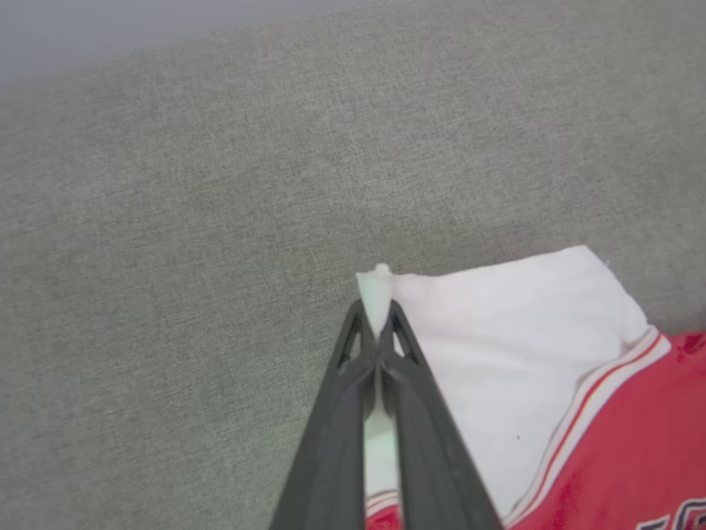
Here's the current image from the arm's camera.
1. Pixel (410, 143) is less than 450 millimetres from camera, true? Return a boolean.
true
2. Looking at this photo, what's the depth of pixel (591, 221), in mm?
205 millimetres
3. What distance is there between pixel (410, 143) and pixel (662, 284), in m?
0.17 metres
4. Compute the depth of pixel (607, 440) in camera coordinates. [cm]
18 centimetres
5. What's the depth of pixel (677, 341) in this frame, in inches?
8 inches
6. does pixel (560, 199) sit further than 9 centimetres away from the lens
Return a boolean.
true
